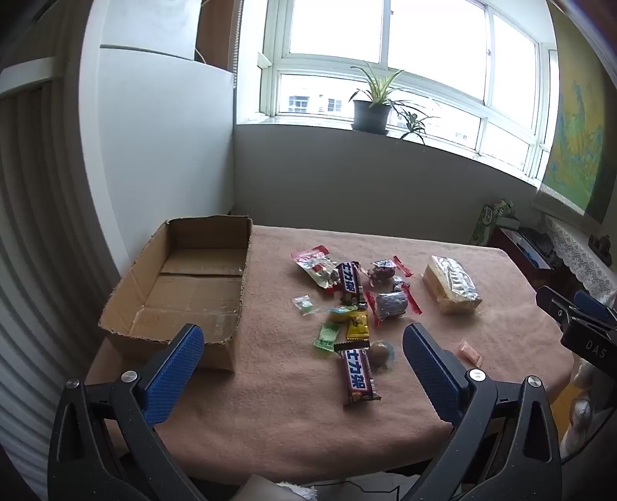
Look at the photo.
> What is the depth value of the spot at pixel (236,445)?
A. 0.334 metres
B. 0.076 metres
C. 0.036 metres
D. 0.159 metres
D
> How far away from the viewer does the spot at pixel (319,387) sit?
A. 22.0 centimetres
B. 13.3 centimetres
A
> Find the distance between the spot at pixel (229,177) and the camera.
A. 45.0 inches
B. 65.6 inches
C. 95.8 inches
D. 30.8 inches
D
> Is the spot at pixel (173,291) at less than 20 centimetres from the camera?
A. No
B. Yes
A
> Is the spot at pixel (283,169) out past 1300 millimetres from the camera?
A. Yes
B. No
B
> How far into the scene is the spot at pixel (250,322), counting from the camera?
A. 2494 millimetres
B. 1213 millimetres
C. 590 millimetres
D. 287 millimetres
D
